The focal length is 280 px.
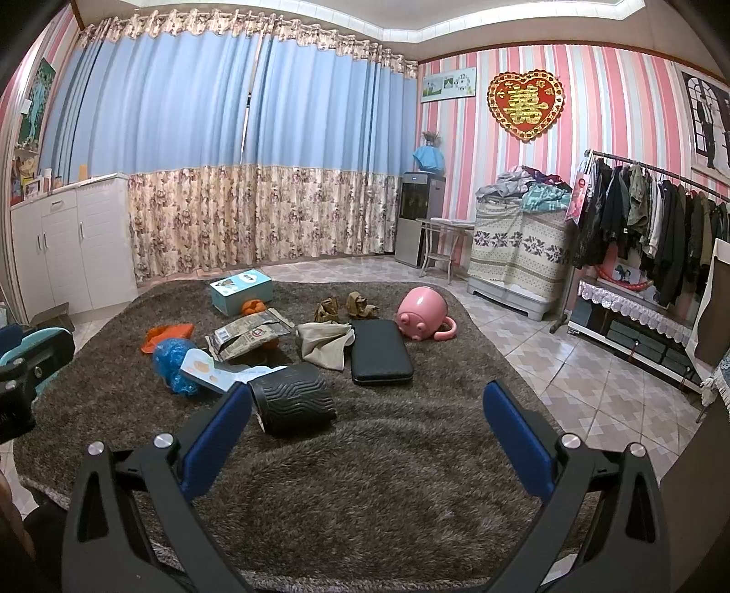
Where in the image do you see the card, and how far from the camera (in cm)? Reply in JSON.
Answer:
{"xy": [205, 372], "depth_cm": 29.1}

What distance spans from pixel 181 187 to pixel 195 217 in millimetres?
307

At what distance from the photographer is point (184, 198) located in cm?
190.9

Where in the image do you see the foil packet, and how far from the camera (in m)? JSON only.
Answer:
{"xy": [249, 335], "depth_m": 0.363}

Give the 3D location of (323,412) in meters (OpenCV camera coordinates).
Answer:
(-0.041, 0.109, 0.256)

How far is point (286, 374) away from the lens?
275 millimetres

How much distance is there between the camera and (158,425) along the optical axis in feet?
0.747

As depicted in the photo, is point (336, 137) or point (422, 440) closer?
point (422, 440)

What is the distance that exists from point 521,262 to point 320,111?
228.4cm

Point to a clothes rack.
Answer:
[648,215]

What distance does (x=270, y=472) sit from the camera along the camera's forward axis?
20.6cm

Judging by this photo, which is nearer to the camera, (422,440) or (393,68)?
(422,440)

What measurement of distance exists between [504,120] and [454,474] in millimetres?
2962

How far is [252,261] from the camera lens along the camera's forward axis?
250.2 centimetres

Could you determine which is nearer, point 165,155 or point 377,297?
point 377,297

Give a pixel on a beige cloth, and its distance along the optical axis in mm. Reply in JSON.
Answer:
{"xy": [326, 345], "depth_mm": 395}

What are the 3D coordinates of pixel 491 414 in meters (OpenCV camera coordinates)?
(0.051, 0.046, 0.099)

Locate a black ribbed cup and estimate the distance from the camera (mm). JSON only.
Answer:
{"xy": [292, 404], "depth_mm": 247}

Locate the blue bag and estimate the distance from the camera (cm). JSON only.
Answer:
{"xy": [174, 365], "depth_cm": 27.7}

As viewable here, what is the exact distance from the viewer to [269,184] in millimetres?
2325

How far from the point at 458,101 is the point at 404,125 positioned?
2.347 ft

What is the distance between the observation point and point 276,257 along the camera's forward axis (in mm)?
2650

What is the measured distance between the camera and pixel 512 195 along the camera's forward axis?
1.828 m
